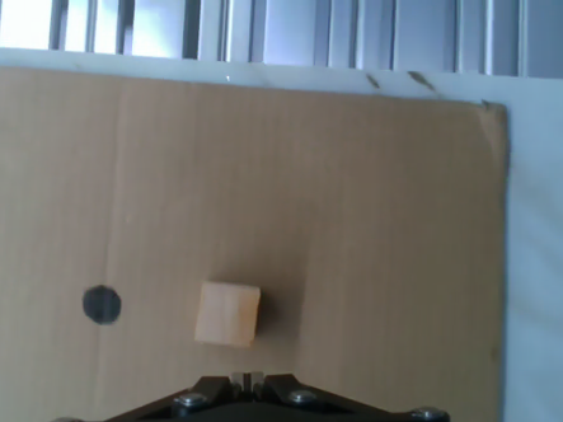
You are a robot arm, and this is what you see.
- What's the distance to the block at 230,300 from the camera position?
- Close to 29.7 cm.
- Teleop here, how wide is the block at 230,300 so I can set the jaws?
- 3.0 cm
